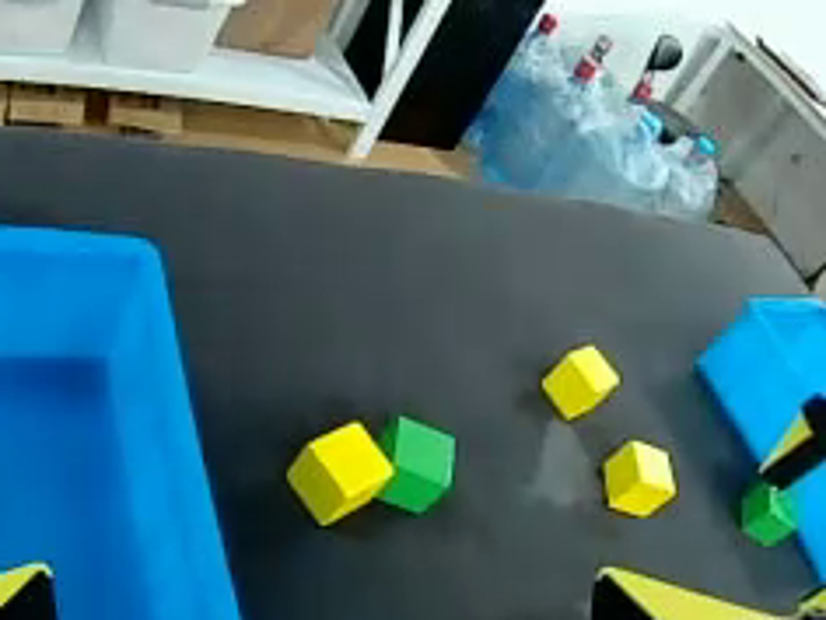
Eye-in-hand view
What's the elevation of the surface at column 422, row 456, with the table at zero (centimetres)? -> 2.7
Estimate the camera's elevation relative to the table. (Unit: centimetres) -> 27.3
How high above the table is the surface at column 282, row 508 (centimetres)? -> 0.0
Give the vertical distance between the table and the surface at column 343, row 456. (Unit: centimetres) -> 2.8
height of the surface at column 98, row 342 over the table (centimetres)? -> 1.6
